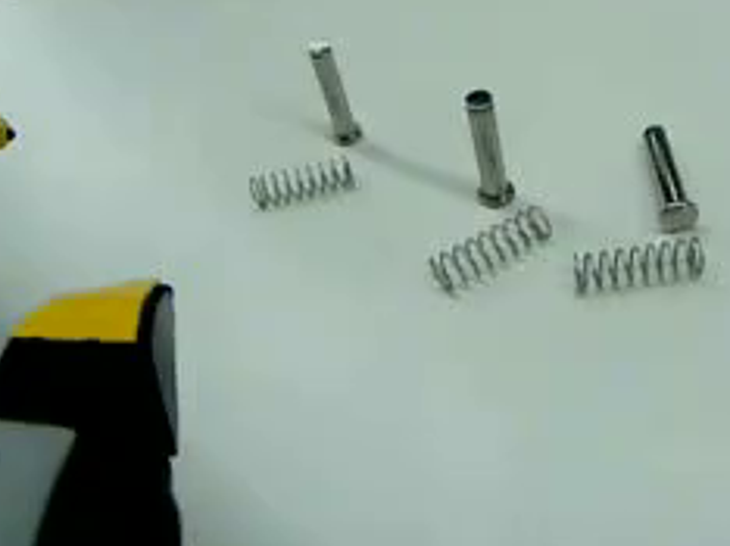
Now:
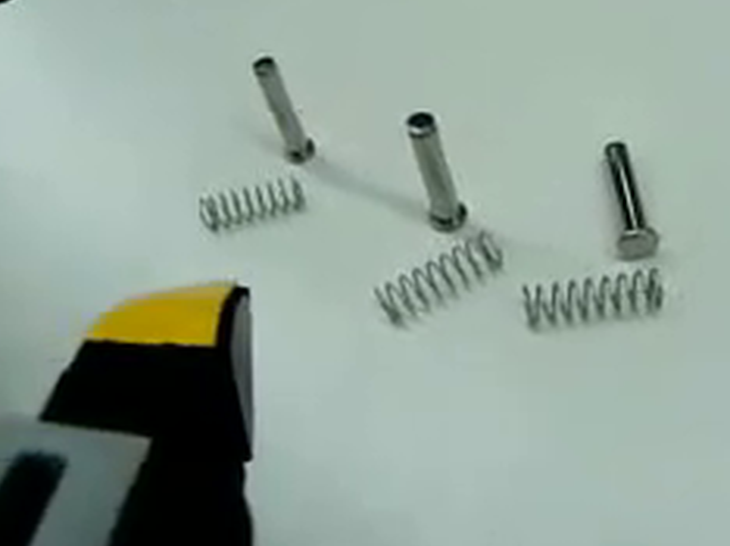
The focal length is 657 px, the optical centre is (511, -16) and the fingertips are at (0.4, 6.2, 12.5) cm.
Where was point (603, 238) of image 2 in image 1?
[645, 213]
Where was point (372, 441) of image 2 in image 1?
[425, 404]
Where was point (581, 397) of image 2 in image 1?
[629, 358]
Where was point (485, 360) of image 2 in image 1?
[532, 327]
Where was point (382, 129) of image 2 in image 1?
[428, 114]
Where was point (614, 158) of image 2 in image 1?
[652, 141]
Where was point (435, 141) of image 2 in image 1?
[490, 118]
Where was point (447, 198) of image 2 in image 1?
[497, 175]
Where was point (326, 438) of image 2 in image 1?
[375, 406]
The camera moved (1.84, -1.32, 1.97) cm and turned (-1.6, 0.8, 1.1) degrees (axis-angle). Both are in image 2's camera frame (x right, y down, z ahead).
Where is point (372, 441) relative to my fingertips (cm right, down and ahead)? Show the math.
Same point in image 1: (425, 404)
Lens distortion: too large to triangulate
Depth by eye: about 18.4 cm
Right of the camera: about -4.8 cm
Down from the camera: about 15.8 cm
From the fingertips = (right, down, depth) - fingertips = (-4.8, 15.8, 18.4) - (0.4, 6.2, 12.5) = (-5.2, 9.6, 5.9) cm
Between the fingers? no
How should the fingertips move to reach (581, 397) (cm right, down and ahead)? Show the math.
Same point in image 1: (629, 358)
Lens distortion: too large to triangulate
Depth by eye: about 19.2 cm
Right of the camera: about 2.4 cm
Down from the camera: about 14.1 cm
From the fingertips = (right, down, depth) - fingertips = (2.4, 14.1, 19.2) - (0.4, 6.2, 12.5) = (2.0, 7.9, 6.7) cm
Between the fingers? no
